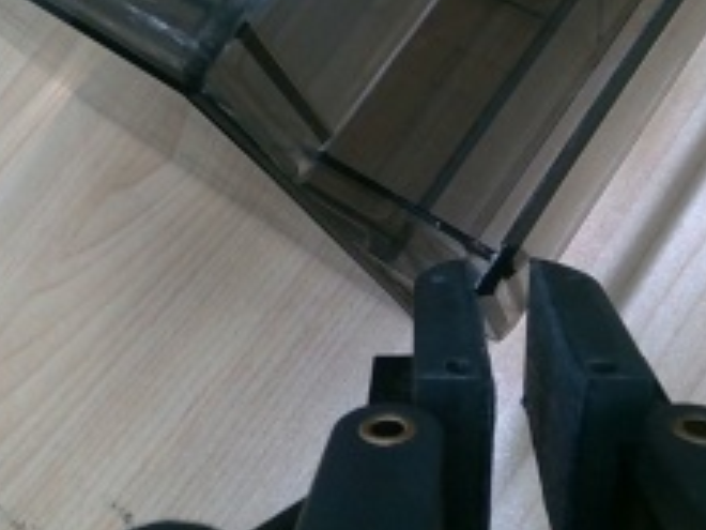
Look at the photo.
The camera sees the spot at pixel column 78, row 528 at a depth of 17.6 centimeters.
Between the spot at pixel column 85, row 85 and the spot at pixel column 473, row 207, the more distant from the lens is the spot at pixel column 85, row 85.
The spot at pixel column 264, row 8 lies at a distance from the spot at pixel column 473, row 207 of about 10.0 centimeters.
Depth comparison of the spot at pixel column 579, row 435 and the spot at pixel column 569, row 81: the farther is the spot at pixel column 569, row 81.
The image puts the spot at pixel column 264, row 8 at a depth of 7.6 centimeters.
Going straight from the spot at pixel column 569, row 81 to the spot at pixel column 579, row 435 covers 12.0 centimeters.
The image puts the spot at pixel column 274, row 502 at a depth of 16.3 centimeters.
